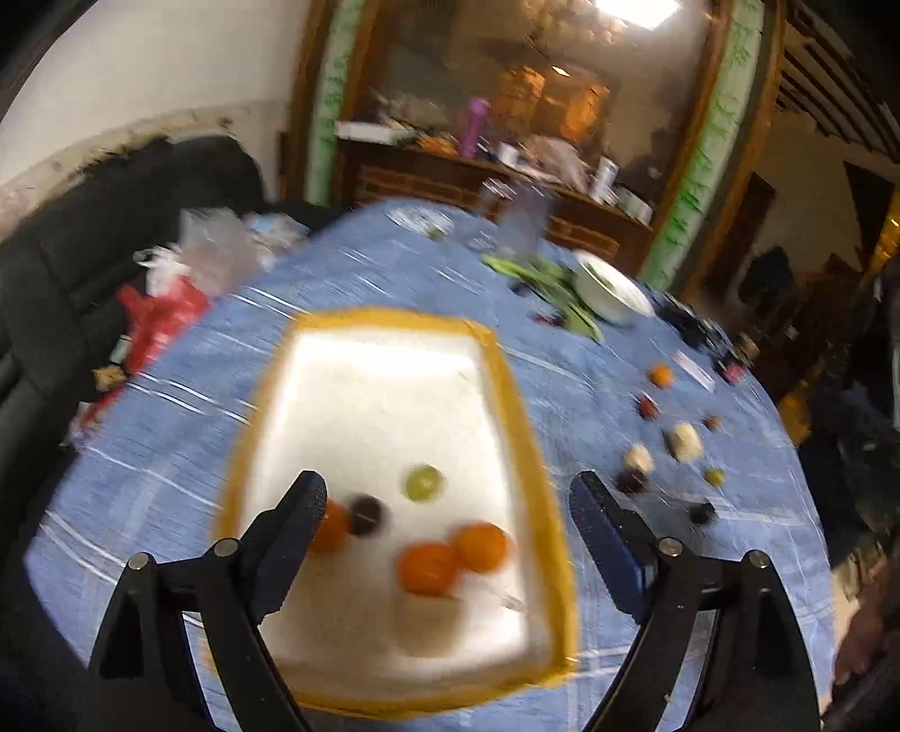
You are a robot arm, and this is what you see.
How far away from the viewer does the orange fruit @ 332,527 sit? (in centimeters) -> 17.7 cm, roughly.
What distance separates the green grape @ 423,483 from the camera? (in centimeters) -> 22.2 cm or so.
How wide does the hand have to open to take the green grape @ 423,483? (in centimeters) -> It's about 2.6 cm across.
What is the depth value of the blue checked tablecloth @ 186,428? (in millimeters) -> Its depth is about 205 mm.
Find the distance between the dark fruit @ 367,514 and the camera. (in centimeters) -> About 19.4 cm.
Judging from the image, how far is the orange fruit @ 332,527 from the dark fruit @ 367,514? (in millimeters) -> Best guess: 25 mm.
